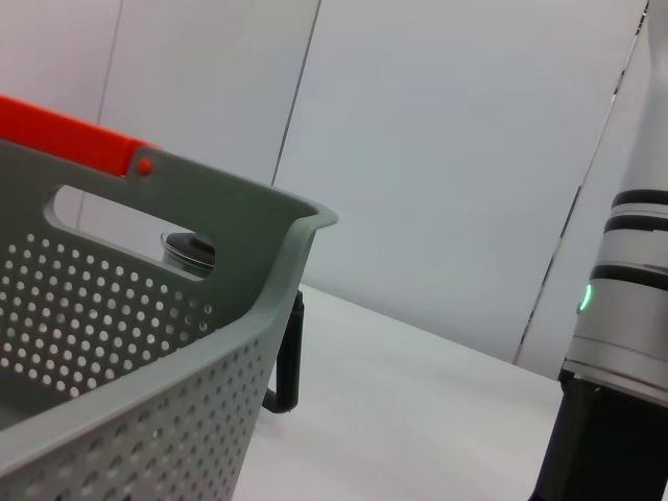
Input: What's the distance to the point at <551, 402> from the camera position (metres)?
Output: 0.718
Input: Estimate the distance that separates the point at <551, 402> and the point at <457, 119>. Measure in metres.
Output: 0.361
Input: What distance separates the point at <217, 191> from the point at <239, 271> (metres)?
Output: 0.045
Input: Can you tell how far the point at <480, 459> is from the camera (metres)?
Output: 0.533
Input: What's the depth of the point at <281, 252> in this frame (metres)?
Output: 0.249
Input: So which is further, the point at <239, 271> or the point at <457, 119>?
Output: point at <457, 119>
